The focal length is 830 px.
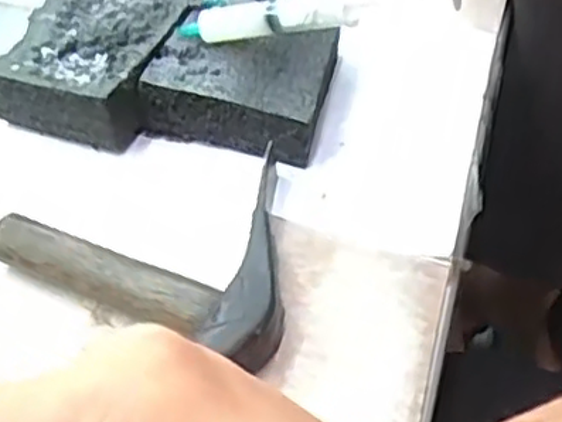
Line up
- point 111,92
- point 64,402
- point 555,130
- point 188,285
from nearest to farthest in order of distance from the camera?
point 64,402 → point 188,285 → point 111,92 → point 555,130

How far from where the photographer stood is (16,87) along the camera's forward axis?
1.339 ft

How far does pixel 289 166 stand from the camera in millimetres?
401

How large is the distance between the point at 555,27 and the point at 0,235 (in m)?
0.362

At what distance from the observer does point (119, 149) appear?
0.410 meters

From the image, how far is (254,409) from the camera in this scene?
6.37 inches

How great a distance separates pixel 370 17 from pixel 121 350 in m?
0.353

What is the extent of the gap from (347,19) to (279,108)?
0.173 ft

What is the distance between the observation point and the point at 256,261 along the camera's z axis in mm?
335

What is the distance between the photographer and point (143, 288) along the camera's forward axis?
1.094 ft

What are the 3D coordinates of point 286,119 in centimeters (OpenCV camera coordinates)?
(0.3, -4.3, 38.7)

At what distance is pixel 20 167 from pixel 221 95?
13.0 centimetres

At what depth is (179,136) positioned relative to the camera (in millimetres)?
414

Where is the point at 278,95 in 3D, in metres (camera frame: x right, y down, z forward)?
(-0.001, -0.055, 0.393)

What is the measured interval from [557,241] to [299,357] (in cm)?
35.1

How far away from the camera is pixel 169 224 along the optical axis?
0.422m

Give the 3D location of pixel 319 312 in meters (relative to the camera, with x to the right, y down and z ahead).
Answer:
(0.016, 0.043, 0.349)

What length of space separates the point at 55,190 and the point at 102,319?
0.099 meters

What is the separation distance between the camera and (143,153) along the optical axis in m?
0.415

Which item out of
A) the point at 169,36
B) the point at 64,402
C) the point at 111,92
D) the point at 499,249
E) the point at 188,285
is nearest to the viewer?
the point at 64,402

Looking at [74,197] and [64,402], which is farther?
[74,197]

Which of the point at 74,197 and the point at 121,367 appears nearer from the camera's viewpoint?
the point at 121,367
